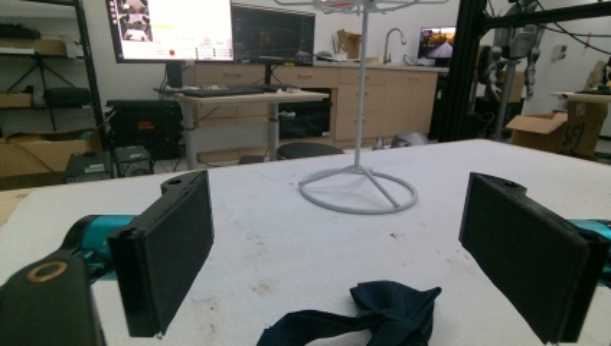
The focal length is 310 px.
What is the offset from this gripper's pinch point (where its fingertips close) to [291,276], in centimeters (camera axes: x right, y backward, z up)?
(-1.9, -10.4, -6.4)

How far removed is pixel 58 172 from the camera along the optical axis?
2002 mm

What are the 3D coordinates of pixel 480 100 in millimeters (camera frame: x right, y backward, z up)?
(1972, -3508, 823)

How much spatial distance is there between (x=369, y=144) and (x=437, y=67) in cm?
128.1

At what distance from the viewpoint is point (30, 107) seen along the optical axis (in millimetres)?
2211

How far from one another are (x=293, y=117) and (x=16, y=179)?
6.504 feet

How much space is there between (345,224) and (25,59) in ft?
10.165

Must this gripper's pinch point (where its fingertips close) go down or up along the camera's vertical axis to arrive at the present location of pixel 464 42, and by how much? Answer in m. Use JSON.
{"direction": "up", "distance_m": 0.593}

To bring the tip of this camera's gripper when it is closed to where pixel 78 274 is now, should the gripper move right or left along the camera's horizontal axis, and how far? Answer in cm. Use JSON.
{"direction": "left", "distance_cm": 5.1}

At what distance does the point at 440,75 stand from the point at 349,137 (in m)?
1.284

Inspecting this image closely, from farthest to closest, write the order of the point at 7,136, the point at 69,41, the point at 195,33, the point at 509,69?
the point at 509,69 → the point at 69,41 → the point at 7,136 → the point at 195,33

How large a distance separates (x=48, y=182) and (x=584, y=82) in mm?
6003

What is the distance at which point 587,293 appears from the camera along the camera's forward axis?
6.0cm

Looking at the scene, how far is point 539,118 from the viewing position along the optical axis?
1952 millimetres

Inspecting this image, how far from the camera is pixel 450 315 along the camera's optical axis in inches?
7.32

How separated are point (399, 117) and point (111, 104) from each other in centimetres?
263.4

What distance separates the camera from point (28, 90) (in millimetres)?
2383

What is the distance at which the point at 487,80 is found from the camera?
3.276 metres

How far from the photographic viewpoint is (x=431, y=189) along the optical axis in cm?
38.5

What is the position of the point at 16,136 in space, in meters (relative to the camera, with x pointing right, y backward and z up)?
(-1.989, -2.135, 0.254)

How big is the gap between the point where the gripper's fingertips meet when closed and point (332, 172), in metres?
0.313

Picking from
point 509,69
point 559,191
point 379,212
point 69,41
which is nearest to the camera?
point 379,212

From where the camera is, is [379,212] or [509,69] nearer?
[379,212]

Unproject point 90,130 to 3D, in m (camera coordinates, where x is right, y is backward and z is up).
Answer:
(-1.578, -2.272, 0.312)

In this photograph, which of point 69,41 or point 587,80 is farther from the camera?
point 587,80

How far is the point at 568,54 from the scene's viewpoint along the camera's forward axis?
157.19 inches

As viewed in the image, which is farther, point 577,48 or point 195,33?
point 577,48
